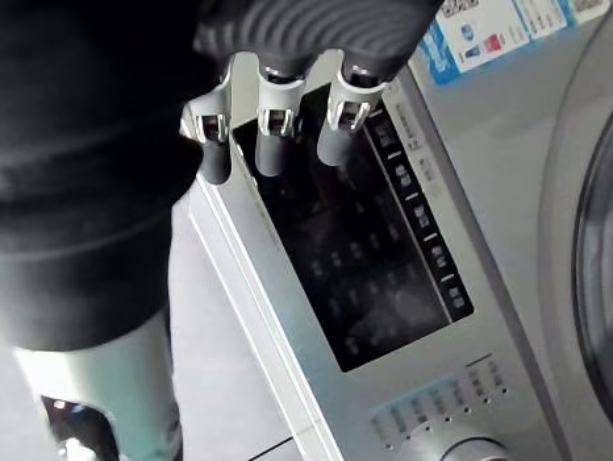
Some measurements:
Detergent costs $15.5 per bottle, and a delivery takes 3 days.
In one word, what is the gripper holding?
Nothing
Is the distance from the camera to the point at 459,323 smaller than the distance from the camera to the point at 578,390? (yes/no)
yes
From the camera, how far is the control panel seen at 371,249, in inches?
10.4
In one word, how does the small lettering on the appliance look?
Blurry
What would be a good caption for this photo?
A robotic hand reaches over the dark display on the front of a silver appliance.
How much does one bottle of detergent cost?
$15.5 per bottle
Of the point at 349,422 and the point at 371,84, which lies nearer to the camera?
point at 371,84
